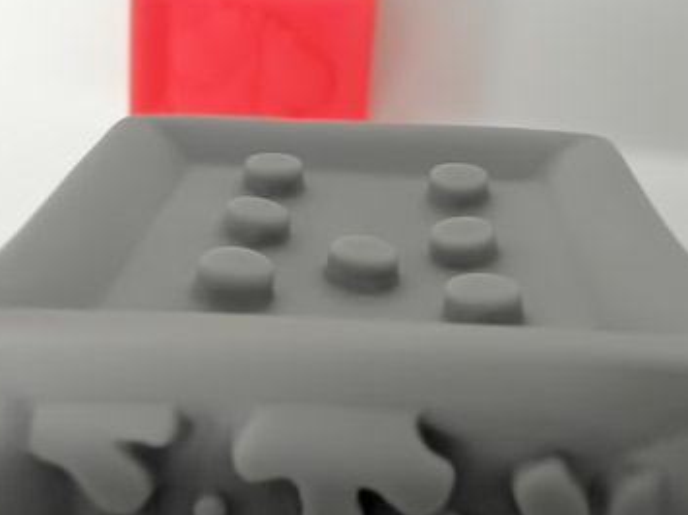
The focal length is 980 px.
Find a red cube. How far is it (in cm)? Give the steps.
Pixel: (237, 31)
Edge pixels: (132, 28), (370, 37)
Span in the image = sqrt((370 - 132)**2 + (37 - 28)**2) = 238 px
Real span ~ 5.3 cm
Distance = focal length * real span / span in the image = 980 * 5.3 / 238 = 21.8 cm
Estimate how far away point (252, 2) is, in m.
0.218
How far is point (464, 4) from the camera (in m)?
0.267
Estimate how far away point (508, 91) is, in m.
0.273
